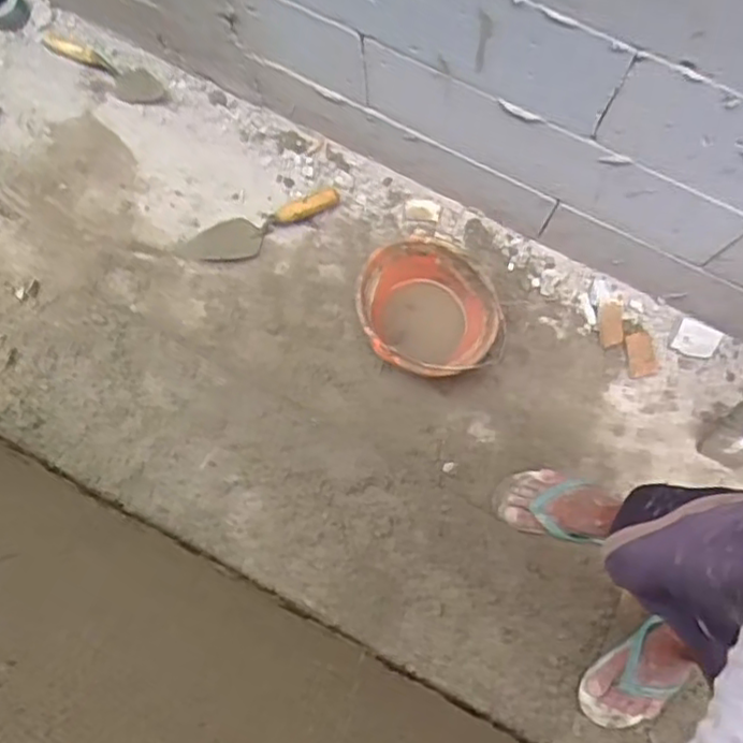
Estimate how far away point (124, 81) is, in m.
1.46
